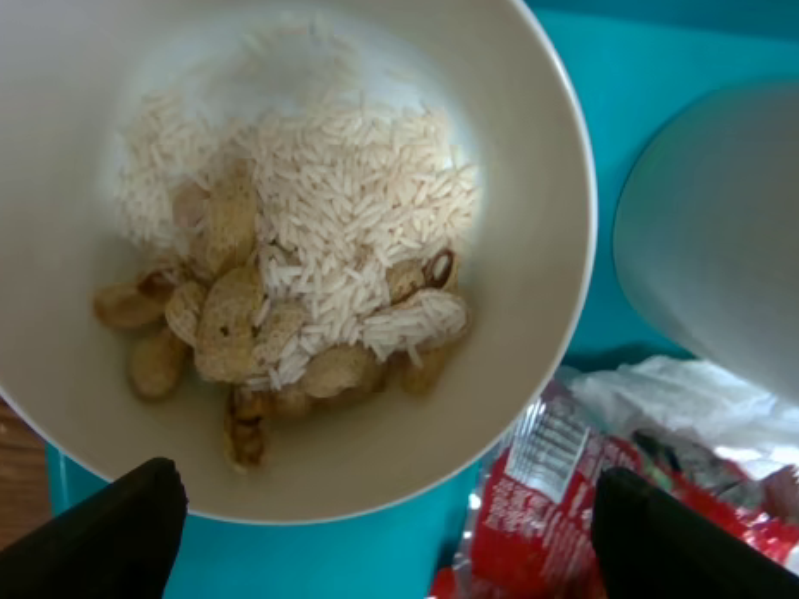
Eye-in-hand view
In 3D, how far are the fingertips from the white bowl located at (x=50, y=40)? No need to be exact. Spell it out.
One hundred one millimetres
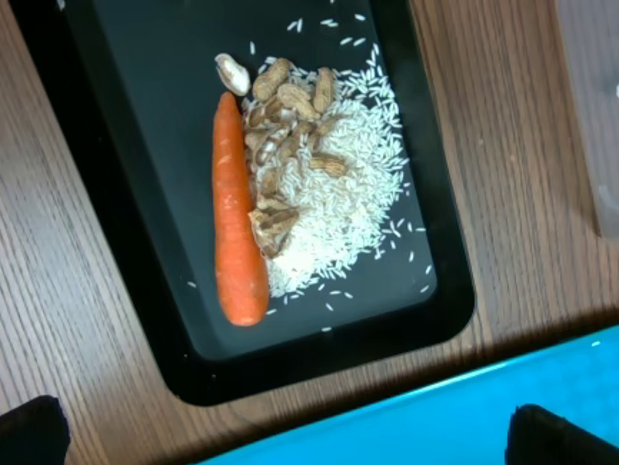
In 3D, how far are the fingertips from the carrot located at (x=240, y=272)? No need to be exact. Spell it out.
One hundred seventy-seven millimetres
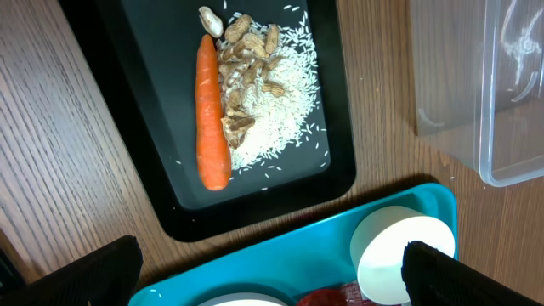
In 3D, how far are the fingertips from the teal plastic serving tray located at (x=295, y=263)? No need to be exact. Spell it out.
Two hundred sixty-seven millimetres
